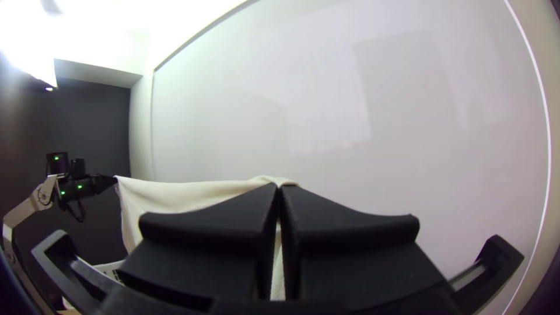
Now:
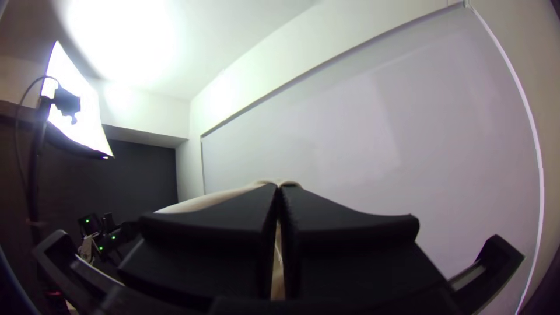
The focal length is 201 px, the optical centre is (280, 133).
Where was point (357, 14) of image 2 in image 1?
out of view
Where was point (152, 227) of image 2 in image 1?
on the gripper
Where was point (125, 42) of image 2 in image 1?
out of view
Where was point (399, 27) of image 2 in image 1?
out of view
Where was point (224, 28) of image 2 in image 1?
out of view
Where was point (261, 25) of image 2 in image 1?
out of view
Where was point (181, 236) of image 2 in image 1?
on the gripper
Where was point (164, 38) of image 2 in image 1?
out of view
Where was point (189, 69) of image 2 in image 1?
out of view
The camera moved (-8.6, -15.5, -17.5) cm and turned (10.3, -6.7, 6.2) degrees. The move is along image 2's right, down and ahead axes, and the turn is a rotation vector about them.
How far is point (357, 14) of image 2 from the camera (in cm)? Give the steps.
Same point in image 1: out of view, so can't triangulate
Estimated depth ≈ 78.2 cm
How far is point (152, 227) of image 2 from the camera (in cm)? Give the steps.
Same point in image 1: it moves with the camera, so can't triangulate
Estimated depth ≈ 3.6 cm
